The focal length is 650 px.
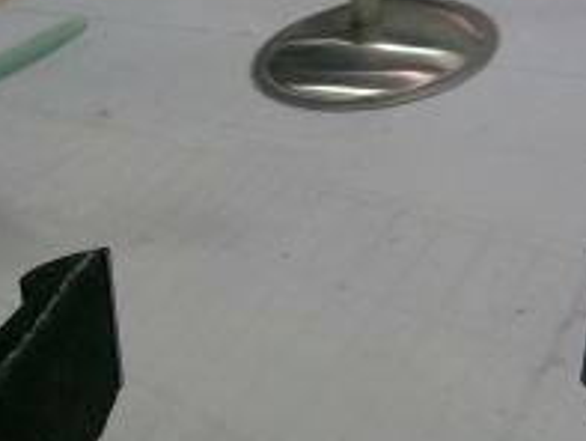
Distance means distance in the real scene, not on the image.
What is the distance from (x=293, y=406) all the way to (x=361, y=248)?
0.078 m

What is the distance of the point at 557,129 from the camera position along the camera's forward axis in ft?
0.987

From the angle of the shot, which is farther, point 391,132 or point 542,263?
point 391,132

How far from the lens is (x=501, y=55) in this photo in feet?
1.203

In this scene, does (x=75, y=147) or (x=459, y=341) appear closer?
(x=459, y=341)

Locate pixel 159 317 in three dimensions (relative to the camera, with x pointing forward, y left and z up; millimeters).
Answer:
(249, 52, -38)

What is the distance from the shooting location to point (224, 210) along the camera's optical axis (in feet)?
0.976

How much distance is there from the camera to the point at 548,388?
194 mm

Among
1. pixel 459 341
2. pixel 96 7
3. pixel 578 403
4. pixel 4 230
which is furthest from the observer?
pixel 96 7

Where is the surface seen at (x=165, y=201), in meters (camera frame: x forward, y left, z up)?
(0.312, 0.062, 0.009)

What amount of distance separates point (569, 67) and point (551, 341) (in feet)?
0.623

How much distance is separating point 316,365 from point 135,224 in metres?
0.126

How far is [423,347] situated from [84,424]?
15.0 centimetres

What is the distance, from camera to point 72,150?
36.9 centimetres

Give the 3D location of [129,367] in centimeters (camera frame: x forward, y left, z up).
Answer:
(23.1, 5.9, -5.3)

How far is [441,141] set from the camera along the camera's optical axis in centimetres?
30.9

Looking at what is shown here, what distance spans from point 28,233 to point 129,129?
0.311ft

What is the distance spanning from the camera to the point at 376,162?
1.002 feet

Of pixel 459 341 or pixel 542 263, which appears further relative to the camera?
pixel 542 263

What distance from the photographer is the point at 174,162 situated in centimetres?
33.9

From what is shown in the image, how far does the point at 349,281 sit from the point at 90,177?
16.8 centimetres

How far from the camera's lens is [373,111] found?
342 mm

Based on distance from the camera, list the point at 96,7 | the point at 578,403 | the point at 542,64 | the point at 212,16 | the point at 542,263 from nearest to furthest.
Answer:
the point at 578,403 → the point at 542,263 → the point at 542,64 → the point at 212,16 → the point at 96,7
